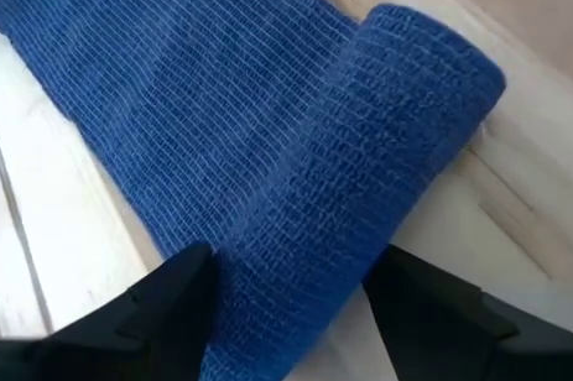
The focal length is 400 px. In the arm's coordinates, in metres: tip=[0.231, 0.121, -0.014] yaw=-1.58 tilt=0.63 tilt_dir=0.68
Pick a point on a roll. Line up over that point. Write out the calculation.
Roll: at (360, 202)
Spot straight below the gripper: (296, 254)
Gap right in the image ≈ 0.022 m
Gap up in the image ≈ 0.012 m
Image right, in the arm's axes = (cos(yaw), sin(yaw)) = (cos(-1.58), sin(-1.58)) = (-0.009, -1.000)
Image up, in the arm's axes = (-sin(yaw), cos(yaw)) = (1.000, -0.009)
Move = gap right · image right + gap up · image up = 0.022 · (-0.009, -1.000) + 0.012 · (1.000, -0.009) = (0.012, -0.022) m
New position = tip + move = (0.231, 0.121) + (0.012, -0.022) = (0.243, 0.099) m
Distance to move = √(0.012² + (-0.022)²) = 0.025 m
Lined up before moving (within 0.02 m)? 0.025 ≥ 0.02, so no
